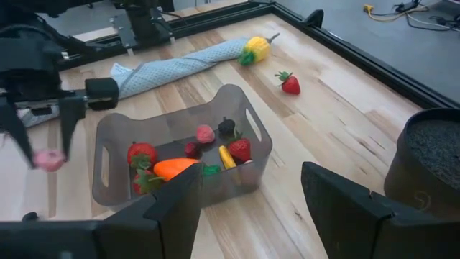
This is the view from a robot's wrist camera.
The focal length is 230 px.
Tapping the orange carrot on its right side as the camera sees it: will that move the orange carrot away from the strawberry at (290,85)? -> yes
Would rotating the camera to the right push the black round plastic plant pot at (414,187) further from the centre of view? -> no
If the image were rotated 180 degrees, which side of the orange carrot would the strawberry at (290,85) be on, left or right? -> left
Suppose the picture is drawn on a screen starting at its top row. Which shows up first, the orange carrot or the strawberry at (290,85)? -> the strawberry
